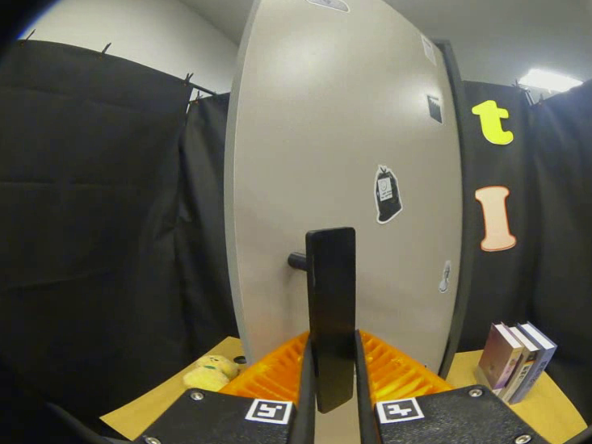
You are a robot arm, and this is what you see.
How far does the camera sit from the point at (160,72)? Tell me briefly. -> Roughly 1.011 m from the viewpoint.
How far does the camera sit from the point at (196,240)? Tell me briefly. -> Roughly 1.104 m from the viewpoint.
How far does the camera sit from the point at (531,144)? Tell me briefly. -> Roughly 0.836 m from the viewpoint.
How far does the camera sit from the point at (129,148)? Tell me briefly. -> Roughly 0.929 m from the viewpoint.
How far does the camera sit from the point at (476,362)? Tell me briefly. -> Roughly 0.595 m from the viewpoint.
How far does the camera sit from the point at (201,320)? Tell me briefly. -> Roughly 1.055 m from the viewpoint.
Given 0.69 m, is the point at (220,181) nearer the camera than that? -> no
